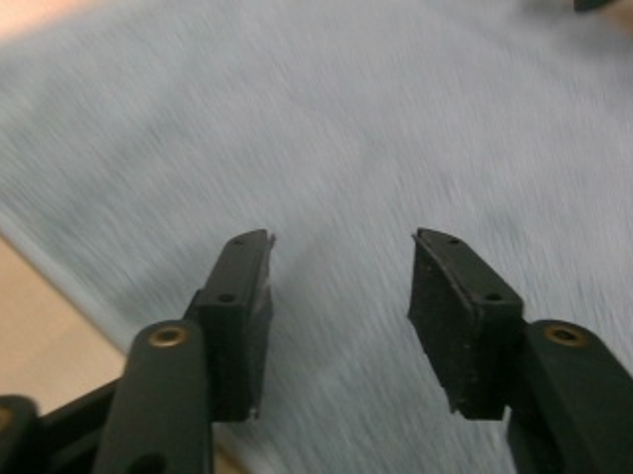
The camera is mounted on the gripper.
* **closer: point (283, 24) or point (93, 26):** point (93, 26)
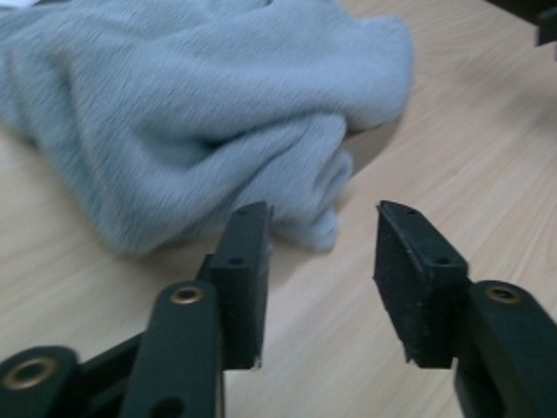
* **closer: point (133, 159) or point (281, 239):** point (133, 159)
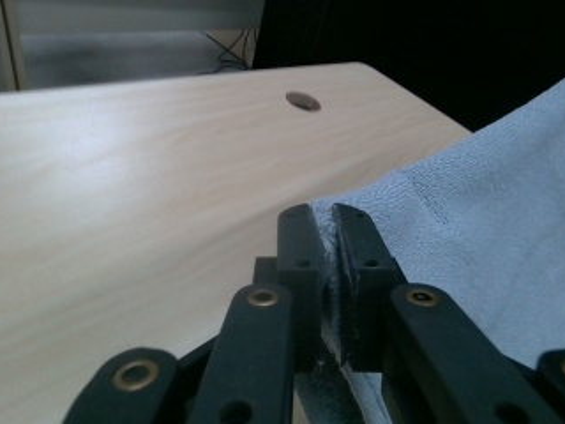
* **closer: point (120, 313) or point (156, 108):** point (120, 313)
